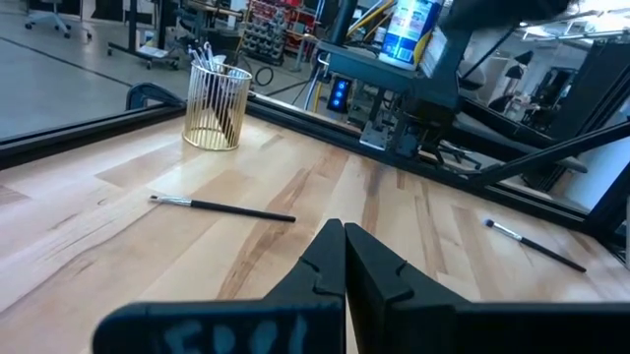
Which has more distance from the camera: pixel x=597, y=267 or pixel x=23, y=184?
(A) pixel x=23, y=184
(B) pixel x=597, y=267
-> (B) pixel x=597, y=267
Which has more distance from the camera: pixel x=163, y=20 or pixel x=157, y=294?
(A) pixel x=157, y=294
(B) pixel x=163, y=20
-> (B) pixel x=163, y=20
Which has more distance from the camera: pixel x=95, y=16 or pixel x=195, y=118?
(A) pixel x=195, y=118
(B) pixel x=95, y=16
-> (B) pixel x=95, y=16
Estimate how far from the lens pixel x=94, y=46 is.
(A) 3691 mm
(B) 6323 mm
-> (A) 3691 mm
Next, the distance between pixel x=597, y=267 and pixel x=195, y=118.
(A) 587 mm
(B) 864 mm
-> (A) 587 mm
